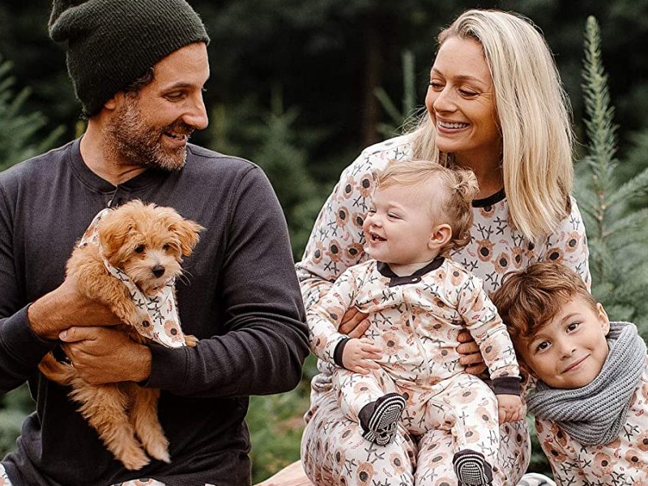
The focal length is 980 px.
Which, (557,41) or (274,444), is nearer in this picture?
(274,444)

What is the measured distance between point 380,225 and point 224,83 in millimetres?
15072

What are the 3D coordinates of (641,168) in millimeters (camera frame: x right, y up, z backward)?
(4313, 1019, -13382)

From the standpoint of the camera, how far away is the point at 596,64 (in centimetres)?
430

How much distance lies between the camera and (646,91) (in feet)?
56.7

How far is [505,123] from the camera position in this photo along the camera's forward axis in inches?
131

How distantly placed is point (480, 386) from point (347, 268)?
0.67 meters

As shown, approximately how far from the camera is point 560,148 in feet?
11.4

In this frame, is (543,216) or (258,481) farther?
(258,481)

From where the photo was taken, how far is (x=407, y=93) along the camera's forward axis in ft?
17.0

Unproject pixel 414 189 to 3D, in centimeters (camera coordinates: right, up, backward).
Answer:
(29, 17, -319)

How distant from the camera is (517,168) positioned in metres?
3.37

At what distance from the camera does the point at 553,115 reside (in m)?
3.47

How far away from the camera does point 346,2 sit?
55.7ft

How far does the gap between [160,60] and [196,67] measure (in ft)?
0.38

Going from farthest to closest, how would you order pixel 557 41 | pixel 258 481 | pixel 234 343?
pixel 557 41 > pixel 258 481 > pixel 234 343

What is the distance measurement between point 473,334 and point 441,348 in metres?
0.12

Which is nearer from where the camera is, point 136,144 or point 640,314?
point 136,144

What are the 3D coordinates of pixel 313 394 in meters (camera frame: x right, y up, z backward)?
(-0.04, -0.55, -3.58)

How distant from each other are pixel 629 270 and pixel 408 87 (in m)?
1.55

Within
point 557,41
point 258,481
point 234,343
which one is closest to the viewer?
point 234,343

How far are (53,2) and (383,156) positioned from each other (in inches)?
50.7

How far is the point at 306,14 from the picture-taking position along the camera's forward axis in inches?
674
